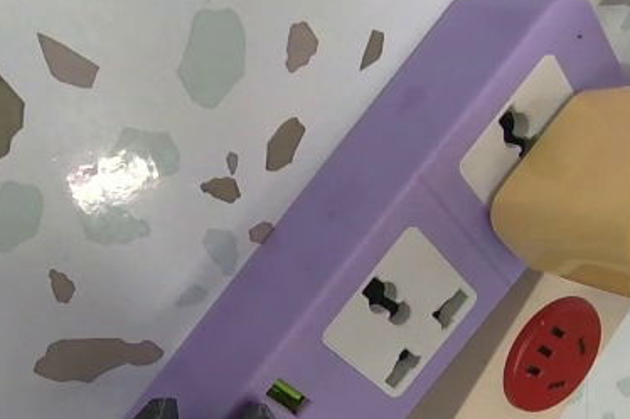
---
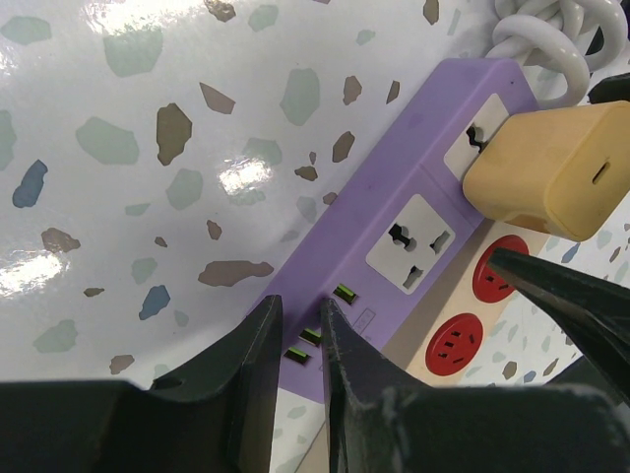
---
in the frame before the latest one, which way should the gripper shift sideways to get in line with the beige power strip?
right
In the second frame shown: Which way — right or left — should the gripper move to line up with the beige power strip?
right
